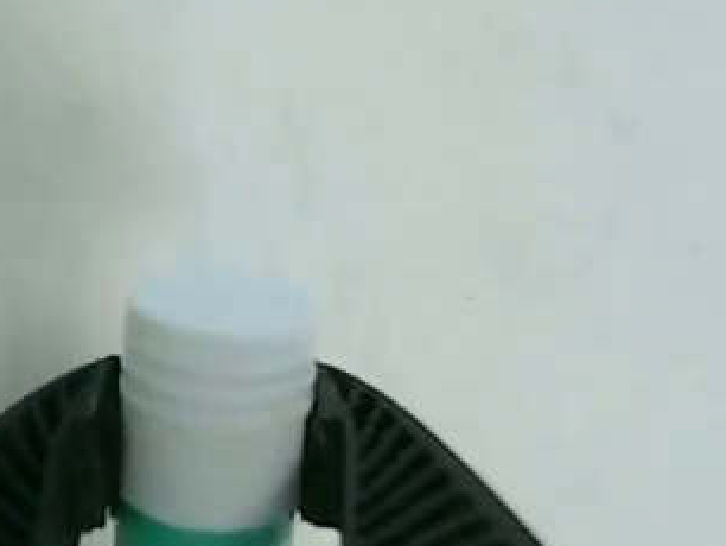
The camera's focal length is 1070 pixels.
- How much distance separates the camera from the white cap at (217, 347)? [meters] Number only.
= 0.120
- The surface at (523, 164) is how far from the camera? [meters] Number only.
= 0.185
- Can you tell how far the surface at (606, 198) is from the camera? [meters] Number only.
= 0.189
- Distance, the surface at (459, 255) to the white cap at (217, 347)? [meters] Number only.
= 0.076
- What distance is the surface at (459, 255) from the camera at? [meters] Number only.
= 0.187
